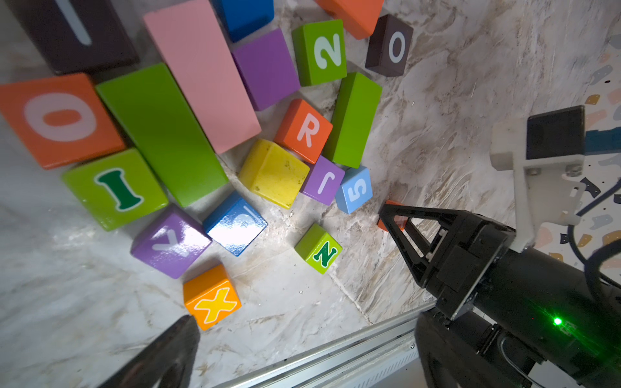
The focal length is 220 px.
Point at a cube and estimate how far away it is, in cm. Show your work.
Position in the image: (272, 174)
Edge pixels: (246, 159), (301, 186)
Size in pixels = sqrt((301 - 246)^2 + (186 - 159)^2) = 61 px
True size: about 3.7 cm
Distance from the camera = focal length * true size / size in pixels = 220 * 3.7 / 61 = 13.3 cm
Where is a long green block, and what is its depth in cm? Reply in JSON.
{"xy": [361, 92], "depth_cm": 15.6}
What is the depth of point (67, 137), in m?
0.088
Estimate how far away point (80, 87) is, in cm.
8.6
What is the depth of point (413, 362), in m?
0.448
